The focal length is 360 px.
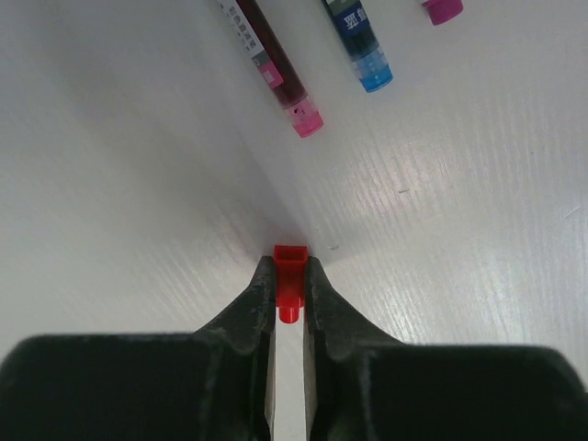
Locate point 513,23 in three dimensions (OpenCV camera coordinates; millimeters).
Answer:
(65, -59, 107)

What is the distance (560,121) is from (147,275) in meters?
0.168

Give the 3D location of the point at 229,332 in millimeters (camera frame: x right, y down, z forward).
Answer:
(-14, 23, 75)

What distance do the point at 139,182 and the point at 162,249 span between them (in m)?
0.030

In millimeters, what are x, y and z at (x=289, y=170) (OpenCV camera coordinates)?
(-3, -18, 131)

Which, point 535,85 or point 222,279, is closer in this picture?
point 535,85

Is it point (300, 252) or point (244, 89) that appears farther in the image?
point (300, 252)

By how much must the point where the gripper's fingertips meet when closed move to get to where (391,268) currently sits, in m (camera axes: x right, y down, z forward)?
(0.042, 0.004, 0.002)

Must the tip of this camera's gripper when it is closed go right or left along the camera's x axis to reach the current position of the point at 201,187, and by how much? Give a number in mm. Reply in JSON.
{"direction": "left", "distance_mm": 34}

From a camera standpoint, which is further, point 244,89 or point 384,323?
point 384,323

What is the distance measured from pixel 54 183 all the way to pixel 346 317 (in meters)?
0.120

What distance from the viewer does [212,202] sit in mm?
137

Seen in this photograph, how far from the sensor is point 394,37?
10.9cm

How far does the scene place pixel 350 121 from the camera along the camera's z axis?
122mm

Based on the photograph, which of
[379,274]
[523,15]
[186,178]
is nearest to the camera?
[523,15]

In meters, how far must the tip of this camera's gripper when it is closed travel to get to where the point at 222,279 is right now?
0.032

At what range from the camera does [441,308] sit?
0.531 feet

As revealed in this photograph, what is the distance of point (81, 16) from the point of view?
108mm

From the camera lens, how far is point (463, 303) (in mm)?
161

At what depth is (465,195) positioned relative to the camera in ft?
0.442

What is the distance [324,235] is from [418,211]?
3.7 cm

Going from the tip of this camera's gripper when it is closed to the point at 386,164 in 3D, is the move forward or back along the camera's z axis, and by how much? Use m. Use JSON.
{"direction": "back", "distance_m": 0.020}

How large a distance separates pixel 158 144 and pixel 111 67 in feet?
0.091

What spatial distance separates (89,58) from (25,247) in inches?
3.41

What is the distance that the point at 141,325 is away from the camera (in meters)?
0.169

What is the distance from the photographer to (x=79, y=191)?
13.6 cm

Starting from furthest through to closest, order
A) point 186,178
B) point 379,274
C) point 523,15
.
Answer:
point 379,274
point 186,178
point 523,15
